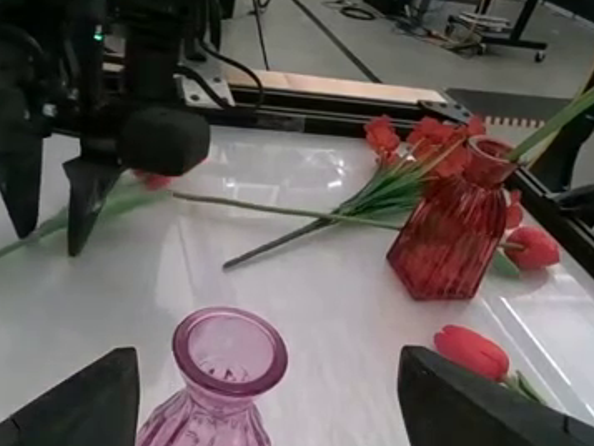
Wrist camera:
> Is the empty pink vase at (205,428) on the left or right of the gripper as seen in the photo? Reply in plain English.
Horizontally, the empty pink vase at (205,428) is offset from the gripper to the left.
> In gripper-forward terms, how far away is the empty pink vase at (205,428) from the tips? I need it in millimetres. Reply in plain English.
Depth-wise, along the approach, the empty pink vase at (205,428) lies in front of the fingers by 60 millimetres.
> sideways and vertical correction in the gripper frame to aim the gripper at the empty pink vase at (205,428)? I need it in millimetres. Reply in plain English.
The in-plane displacement from the gripper axis to the empty pink vase at (205,428) amounts to 16 millimetres left and 57 millimetres down.
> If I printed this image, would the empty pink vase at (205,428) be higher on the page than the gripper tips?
No.
